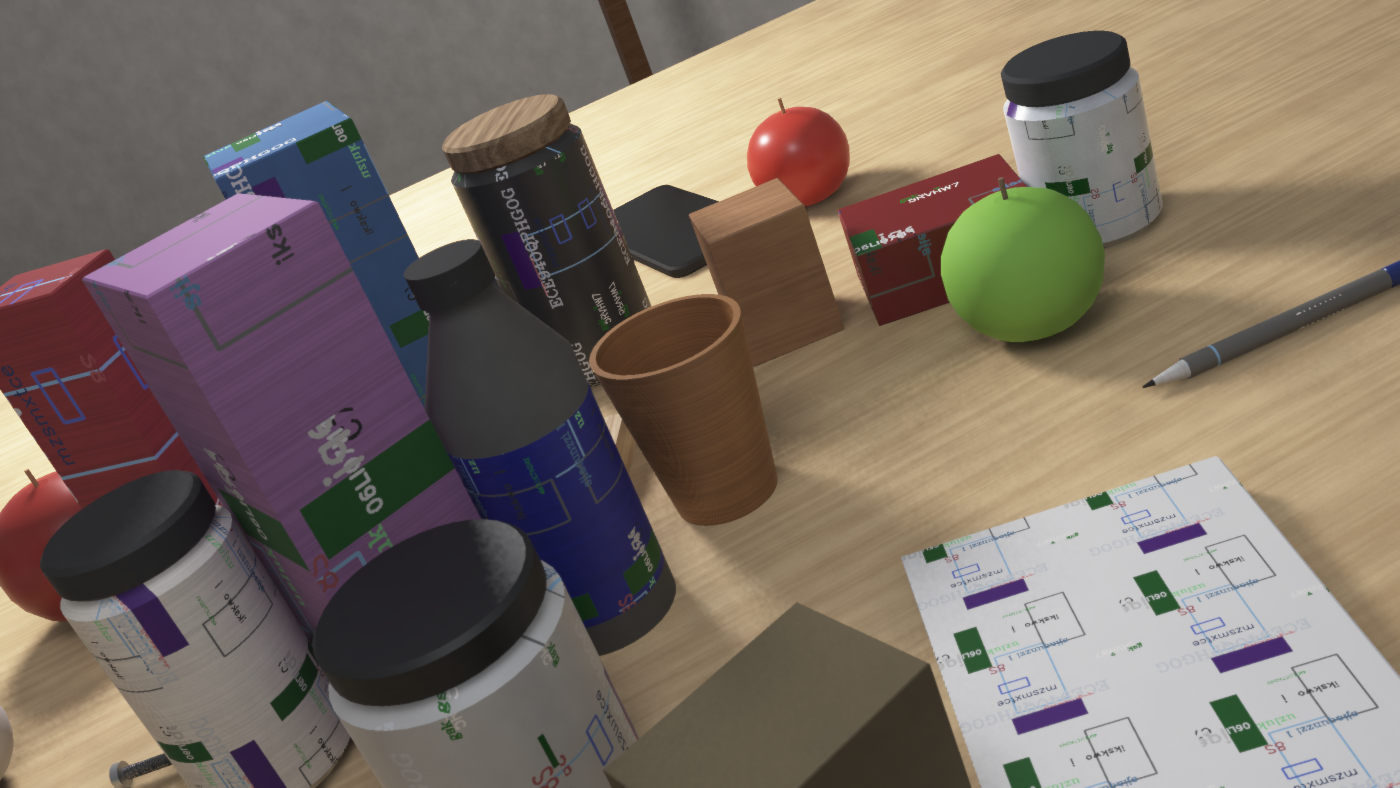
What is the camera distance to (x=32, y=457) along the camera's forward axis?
0.950 metres

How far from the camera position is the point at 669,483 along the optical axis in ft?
1.871

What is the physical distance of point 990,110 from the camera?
895 mm

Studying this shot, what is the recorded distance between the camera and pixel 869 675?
13.83 inches

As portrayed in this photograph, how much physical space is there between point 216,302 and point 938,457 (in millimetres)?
299

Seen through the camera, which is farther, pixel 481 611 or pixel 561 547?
pixel 561 547

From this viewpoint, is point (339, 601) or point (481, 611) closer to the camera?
point (481, 611)

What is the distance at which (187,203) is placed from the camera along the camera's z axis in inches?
141.19

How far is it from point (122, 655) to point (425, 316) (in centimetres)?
24.1

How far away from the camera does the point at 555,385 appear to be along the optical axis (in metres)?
0.479

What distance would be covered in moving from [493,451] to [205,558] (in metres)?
0.108

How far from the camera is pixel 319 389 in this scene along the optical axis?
45.1 centimetres

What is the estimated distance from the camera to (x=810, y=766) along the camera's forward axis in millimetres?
330

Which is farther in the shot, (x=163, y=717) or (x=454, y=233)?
(x=454, y=233)

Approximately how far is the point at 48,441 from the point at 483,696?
266 millimetres

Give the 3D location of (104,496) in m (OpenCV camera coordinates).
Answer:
(-0.225, 0.039, 0.497)

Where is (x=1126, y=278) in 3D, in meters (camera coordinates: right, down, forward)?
(0.207, -0.056, 0.639)

